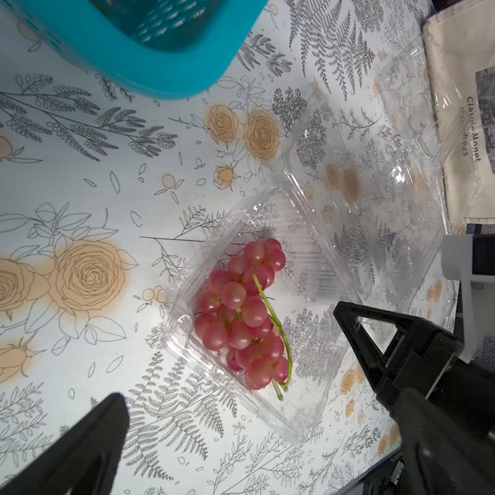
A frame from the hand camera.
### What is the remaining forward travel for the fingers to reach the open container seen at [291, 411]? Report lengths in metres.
0.131 m

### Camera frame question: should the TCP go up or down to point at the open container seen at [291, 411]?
down

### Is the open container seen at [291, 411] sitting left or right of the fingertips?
right

